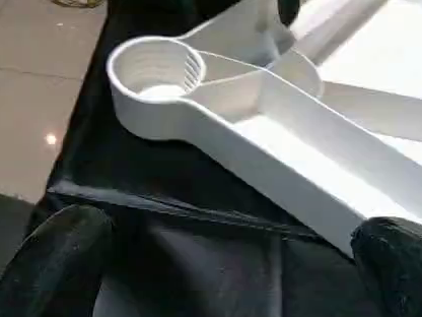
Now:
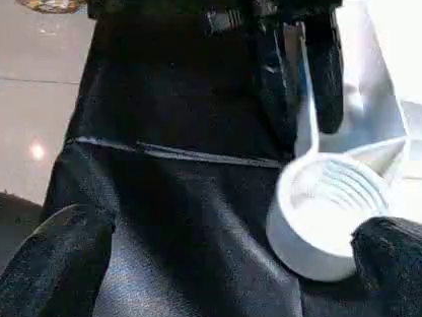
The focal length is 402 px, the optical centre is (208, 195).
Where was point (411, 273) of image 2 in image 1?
on the gripper
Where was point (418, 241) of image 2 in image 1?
on the gripper
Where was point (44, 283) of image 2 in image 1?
on the gripper
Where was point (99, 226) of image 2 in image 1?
on the gripper
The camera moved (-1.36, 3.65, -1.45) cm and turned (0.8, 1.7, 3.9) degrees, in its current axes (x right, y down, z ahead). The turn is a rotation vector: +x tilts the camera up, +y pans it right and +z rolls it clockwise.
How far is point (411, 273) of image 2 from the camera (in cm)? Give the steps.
Same point in image 1: it moves with the camera, so can't triangulate
Depth ≈ 7.8 cm
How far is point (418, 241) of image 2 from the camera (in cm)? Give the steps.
Same point in image 1: it moves with the camera, so can't triangulate
Depth ≈ 8.0 cm
